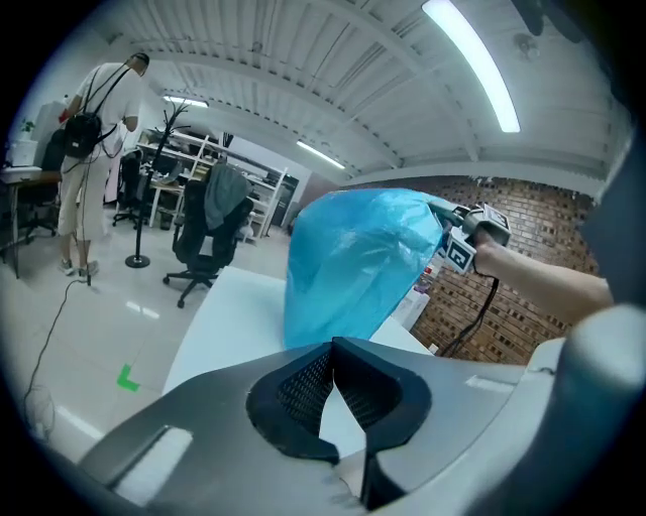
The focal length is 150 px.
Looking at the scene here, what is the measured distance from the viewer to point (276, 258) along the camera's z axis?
10.214ft

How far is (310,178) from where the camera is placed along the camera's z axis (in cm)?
539.9

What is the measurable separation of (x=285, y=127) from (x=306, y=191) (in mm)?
2778

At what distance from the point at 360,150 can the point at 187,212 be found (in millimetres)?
3222

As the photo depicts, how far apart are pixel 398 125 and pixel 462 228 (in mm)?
2484

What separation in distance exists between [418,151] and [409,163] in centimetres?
34.8

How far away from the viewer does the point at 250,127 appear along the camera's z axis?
9.034 feet

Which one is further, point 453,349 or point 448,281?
point 448,281

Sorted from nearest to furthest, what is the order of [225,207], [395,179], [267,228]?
[225,207]
[395,179]
[267,228]

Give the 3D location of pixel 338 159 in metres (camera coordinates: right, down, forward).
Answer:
(0.327, -2.635, 3.566)

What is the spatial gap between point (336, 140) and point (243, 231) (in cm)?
277.0

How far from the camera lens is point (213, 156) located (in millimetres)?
2685

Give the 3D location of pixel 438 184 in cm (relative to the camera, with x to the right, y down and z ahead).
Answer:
(155.4, -104.1, 170.1)

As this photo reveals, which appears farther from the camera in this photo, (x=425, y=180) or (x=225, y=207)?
(x=425, y=180)

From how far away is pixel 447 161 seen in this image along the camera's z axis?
1668mm

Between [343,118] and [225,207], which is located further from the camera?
[343,118]

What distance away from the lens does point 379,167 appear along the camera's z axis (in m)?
3.11

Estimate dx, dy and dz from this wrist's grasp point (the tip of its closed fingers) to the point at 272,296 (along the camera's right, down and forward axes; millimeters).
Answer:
(-188, 70, 374)

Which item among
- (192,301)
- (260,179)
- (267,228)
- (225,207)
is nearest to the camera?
(225,207)

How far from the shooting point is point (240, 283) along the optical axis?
0.46 meters

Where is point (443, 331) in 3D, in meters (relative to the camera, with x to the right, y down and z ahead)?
(1.209, 0.736, 1.256)

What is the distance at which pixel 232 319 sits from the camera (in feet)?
1.02

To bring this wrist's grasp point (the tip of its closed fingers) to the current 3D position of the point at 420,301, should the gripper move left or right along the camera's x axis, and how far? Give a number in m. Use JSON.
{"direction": "right", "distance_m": 0.940}

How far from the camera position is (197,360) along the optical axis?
0.18m

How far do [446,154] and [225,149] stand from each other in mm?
4127

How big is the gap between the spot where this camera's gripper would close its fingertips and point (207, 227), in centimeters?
117.0

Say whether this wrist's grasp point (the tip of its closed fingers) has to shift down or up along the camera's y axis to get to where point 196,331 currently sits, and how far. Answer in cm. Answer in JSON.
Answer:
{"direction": "down", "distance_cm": 8.7}
